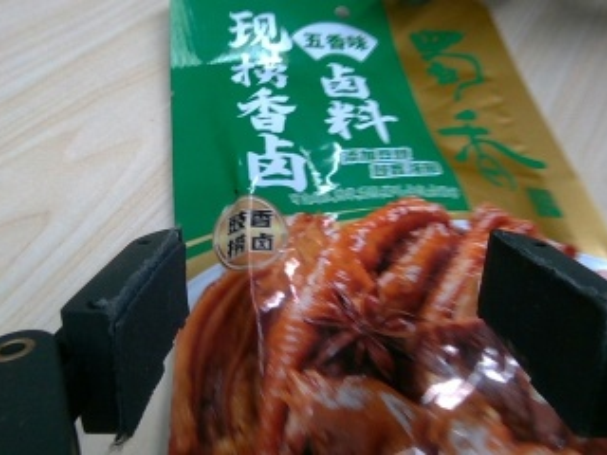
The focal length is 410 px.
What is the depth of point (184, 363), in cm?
11.4
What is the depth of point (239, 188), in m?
0.142
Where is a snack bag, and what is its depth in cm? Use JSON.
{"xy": [367, 146], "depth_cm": 15.7}
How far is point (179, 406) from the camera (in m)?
0.110
